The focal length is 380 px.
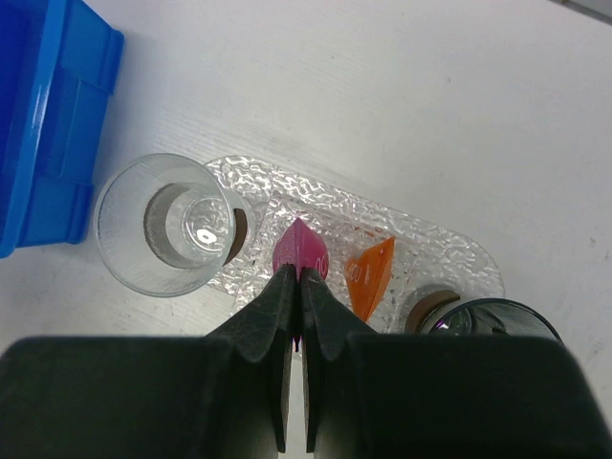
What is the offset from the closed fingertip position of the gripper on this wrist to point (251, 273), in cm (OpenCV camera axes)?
(-4.2, 2.1, 17.5)

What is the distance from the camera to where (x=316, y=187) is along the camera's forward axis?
32.1 centimetres

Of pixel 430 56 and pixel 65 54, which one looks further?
pixel 430 56

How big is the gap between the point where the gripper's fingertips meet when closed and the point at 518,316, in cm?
14.8

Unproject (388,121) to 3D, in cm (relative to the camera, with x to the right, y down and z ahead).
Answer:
(7.1, -9.0, 31.7)

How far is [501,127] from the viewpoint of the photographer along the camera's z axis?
0.312 m

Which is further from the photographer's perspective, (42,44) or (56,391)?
(42,44)

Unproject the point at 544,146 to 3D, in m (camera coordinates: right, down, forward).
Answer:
(0.201, -0.068, 0.311)

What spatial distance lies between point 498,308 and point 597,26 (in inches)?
10.37

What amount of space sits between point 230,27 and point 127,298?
10.00 inches

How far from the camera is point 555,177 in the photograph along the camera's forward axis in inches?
12.25

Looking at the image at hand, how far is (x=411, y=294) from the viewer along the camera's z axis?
31.9 centimetres

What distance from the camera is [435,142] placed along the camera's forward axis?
1.035 feet

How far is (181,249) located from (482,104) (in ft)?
0.925

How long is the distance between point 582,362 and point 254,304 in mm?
340

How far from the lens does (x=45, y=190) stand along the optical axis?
270 mm

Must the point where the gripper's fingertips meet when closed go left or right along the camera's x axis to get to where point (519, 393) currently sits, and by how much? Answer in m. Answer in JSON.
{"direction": "right", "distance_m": 0.021}

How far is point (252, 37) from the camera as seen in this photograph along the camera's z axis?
0.321 metres

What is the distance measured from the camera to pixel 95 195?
0.332m

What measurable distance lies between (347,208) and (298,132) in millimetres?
77

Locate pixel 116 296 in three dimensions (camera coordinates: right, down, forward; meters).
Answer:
(-0.167, 0.061, 0.333)

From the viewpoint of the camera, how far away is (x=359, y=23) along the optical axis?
0.316 metres

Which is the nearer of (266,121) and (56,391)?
(56,391)

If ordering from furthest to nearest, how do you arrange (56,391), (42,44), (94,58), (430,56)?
(430,56) → (94,58) → (42,44) → (56,391)

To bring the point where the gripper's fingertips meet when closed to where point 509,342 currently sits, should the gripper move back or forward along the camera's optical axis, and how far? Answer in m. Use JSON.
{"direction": "back", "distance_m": 0.116}

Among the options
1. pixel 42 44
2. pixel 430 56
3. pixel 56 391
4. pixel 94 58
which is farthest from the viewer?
pixel 430 56

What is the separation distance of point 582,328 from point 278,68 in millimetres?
338
